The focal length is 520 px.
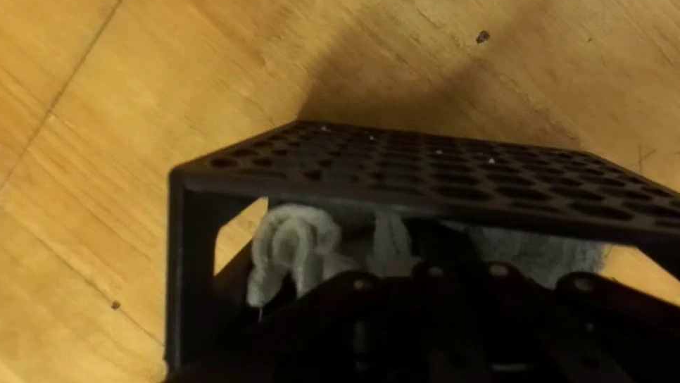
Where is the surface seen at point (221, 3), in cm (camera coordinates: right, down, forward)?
(-5.5, -8.7, 23.8)

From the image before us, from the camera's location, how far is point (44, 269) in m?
0.28

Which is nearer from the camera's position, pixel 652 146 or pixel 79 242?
pixel 652 146

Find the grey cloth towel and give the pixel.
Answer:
[389, 242]

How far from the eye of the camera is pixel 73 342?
0.29 m

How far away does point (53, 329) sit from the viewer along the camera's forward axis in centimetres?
29.1

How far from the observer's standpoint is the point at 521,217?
4.36 inches

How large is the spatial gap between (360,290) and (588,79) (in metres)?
0.16

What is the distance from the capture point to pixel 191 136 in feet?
0.83

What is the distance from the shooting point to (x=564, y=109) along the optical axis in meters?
0.23

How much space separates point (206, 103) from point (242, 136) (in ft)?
0.08

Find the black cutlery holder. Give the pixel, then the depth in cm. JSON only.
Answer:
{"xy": [342, 196], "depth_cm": 11.3}

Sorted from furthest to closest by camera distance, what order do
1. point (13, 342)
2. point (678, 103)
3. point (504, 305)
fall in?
point (13, 342) → point (678, 103) → point (504, 305)

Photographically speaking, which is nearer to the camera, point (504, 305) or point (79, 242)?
point (504, 305)

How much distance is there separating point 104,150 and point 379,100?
141 mm

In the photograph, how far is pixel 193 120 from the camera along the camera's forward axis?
252 millimetres

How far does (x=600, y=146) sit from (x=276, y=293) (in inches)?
6.09

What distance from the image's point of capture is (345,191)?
117 mm

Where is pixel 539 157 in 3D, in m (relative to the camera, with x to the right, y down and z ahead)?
(0.076, -0.013, 0.195)
